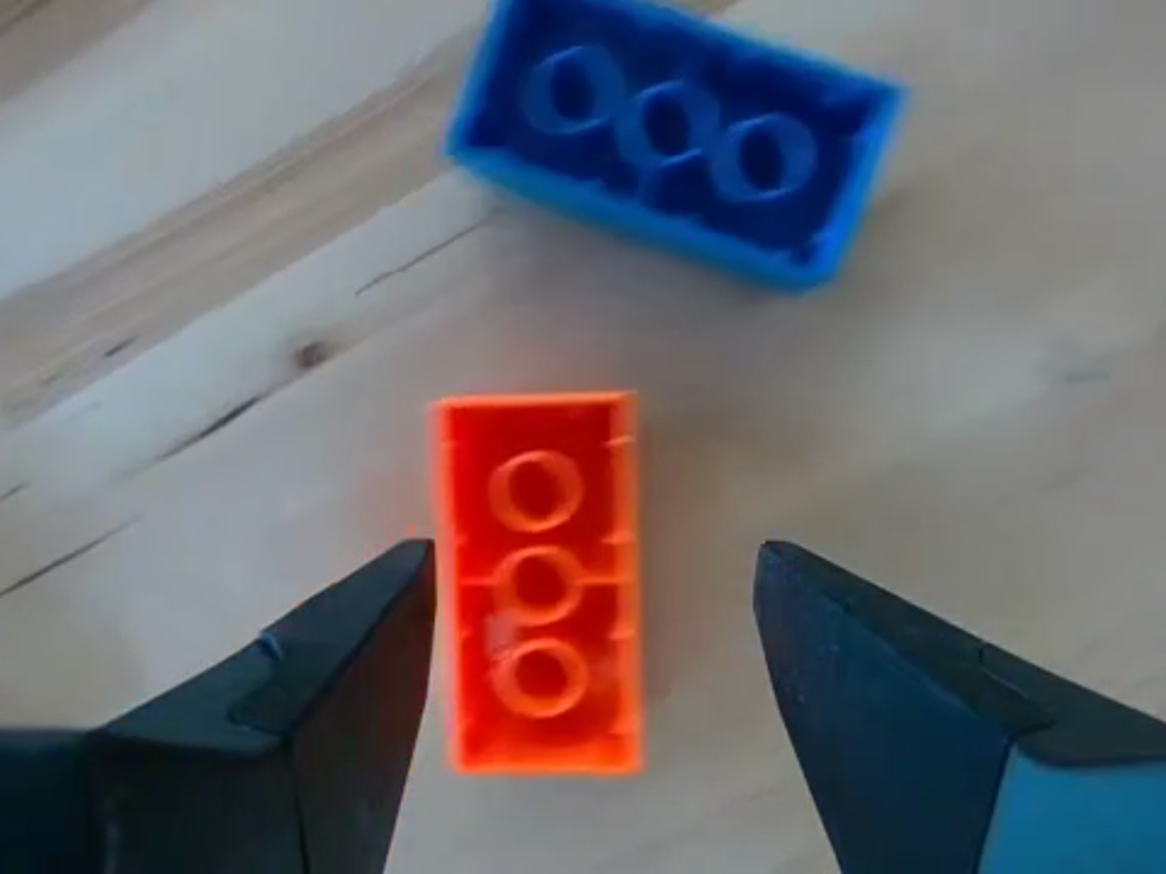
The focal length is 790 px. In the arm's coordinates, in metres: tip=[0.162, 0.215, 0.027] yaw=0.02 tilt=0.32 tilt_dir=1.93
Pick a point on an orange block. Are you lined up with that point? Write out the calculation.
Orange block: at (540, 566)
Spot straight below the gripper: (613, 555)
Gap right in the image ≈ -0.012 m
Gap up in the image ≈ -0.002 m
Image right, in the arm's axes = (cos(yaw), sin(yaw)) = (cos(0.02), sin(0.02)) = (1.000, 0.020)
Image up, in the arm's axes = (-sin(yaw), cos(yaw)) = (-0.020, 1.000)
Move = gap right · image right + gap up · image up = -0.012 · (1.000, 0.020) + (-0.002) · (-0.020, 1.000) = (-0.012, -0.002) m
Goal = tip + move = (0.162, 0.215) + (-0.012, -0.002) = (0.150, 0.213) m
Distance to move = √((-0.012)² + (-0.002)²) = 0.012 m
Lined up (within 0.02 m)? 0.012 < 0.02, so yes
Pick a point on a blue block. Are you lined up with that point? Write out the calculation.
Blue block: at (681, 132)
Spot straight below the gripper: (613, 555)
Gap right in the image ≈ 0.010 m
Gap up in the image ≈ 0.069 m
Image right, in the arm's axes = (cos(yaw), sin(yaw)) = (cos(0.02), sin(0.02)) = (1.000, 0.020)
Image up, in the arm's axes = (-sin(yaw), cos(yaw)) = (-0.020, 1.000)
Move = gap right · image right + gap up · image up = 0.010 · (1.000, 0.020) + 0.069 · (-0.020, 1.000) = (0.009, 0.069) m
Goal = tip + move = (0.162, 0.215) + (0.009, 0.069) = (0.171, 0.284) m
Distance to move = √(0.009² + 0.069²) = 0.070 m
Lined up (within 0.02 m)? 0.070 ≥ 0.02, so no
